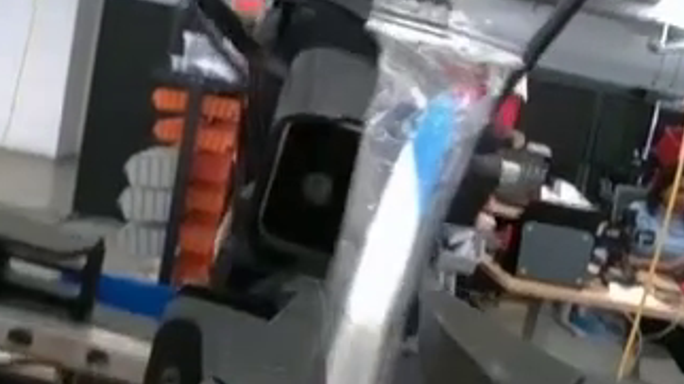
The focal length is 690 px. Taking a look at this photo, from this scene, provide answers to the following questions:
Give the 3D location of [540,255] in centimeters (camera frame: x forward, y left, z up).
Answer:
(221.8, -62.8, -20.4)

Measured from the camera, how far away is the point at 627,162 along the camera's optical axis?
4.915 meters

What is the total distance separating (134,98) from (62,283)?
175.45 inches

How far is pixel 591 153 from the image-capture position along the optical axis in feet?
16.062

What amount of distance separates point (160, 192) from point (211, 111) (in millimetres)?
379

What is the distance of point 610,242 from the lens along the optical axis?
2.715 metres

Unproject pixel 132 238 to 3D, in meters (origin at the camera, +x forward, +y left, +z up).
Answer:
(2.792, 0.869, -0.194)

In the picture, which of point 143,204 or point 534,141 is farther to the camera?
point 534,141

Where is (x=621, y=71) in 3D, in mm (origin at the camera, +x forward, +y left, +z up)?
(5044, -1998, 869)

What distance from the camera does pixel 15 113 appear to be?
16.387 ft

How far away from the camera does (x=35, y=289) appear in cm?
17.1

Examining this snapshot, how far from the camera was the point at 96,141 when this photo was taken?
4.491m

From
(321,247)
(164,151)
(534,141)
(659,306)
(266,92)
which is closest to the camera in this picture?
(321,247)

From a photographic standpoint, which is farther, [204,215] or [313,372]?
[204,215]

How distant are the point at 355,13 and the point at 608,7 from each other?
525.0 cm

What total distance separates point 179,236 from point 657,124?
144.09 inches

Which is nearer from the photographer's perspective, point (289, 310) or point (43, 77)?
point (289, 310)

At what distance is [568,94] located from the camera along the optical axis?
4.873 meters

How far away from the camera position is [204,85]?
2.596 metres

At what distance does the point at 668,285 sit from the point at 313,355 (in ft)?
9.048

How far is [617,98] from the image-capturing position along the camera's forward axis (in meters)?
4.885

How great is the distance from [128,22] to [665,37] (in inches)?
148.22

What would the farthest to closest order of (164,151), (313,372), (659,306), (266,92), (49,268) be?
1. (164,151)
2. (659,306)
3. (266,92)
4. (49,268)
5. (313,372)
